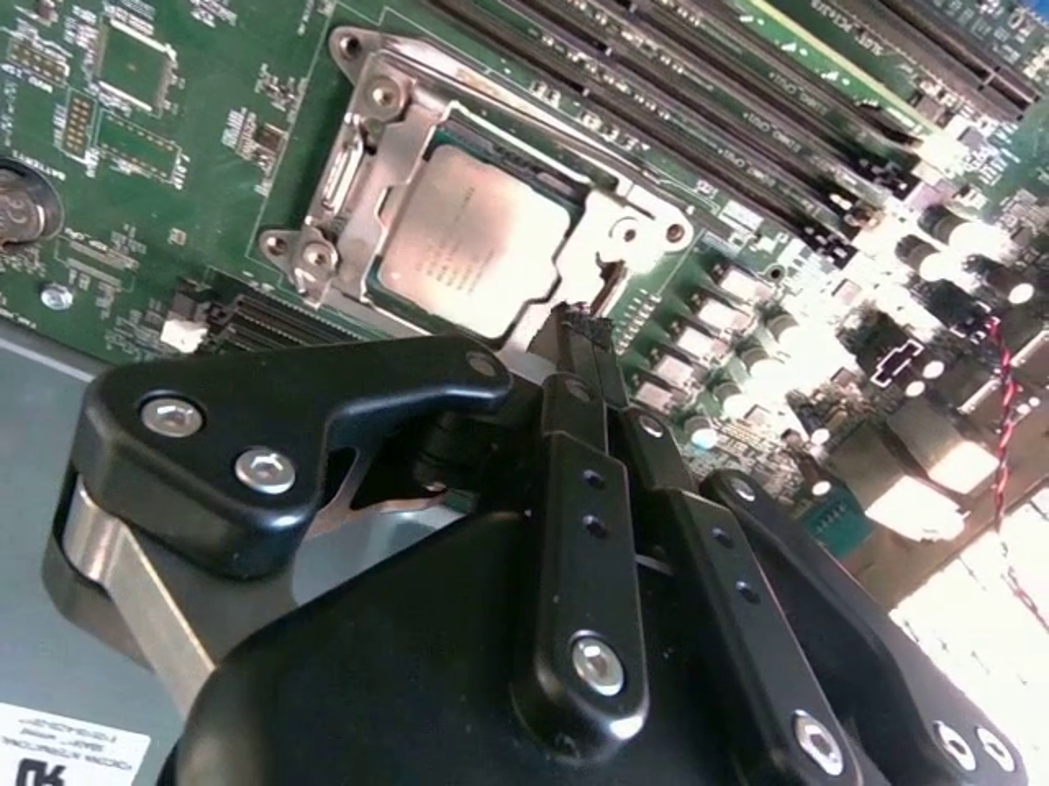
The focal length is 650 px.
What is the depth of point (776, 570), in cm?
10.3
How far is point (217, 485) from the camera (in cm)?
6.8
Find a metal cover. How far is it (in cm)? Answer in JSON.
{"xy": [395, 156], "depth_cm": 15.9}
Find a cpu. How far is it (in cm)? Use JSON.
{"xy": [472, 246], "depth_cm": 17.0}
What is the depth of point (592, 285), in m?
0.177
